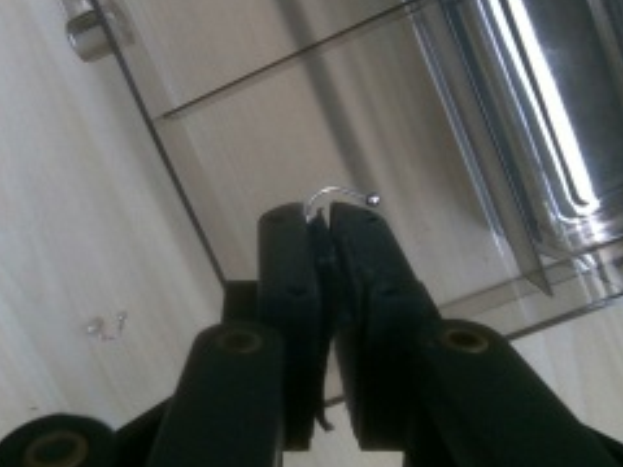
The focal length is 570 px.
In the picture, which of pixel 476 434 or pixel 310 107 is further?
pixel 310 107

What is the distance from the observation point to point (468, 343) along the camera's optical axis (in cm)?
7.4

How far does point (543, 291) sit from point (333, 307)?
0.544ft

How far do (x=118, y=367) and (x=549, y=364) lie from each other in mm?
174

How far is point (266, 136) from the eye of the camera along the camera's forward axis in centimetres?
20.8

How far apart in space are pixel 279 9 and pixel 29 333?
6.20 inches

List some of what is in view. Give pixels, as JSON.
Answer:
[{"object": "thin wire hook", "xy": [375, 201]}]

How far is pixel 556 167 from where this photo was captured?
220 mm

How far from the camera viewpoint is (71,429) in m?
0.059

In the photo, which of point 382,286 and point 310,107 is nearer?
point 382,286

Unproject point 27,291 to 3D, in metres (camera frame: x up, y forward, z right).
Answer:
(-0.023, 0.213, -0.111)

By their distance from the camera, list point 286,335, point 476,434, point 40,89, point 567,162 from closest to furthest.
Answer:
point 476,434 < point 286,335 < point 40,89 < point 567,162

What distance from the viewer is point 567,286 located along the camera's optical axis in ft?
0.759

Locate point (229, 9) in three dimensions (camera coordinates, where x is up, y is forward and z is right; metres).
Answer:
(0.080, 0.196, -0.029)

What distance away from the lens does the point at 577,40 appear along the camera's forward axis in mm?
209

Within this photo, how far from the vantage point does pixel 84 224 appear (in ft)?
0.685

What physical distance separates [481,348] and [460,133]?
154 mm

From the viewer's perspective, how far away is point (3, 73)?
0.637 ft
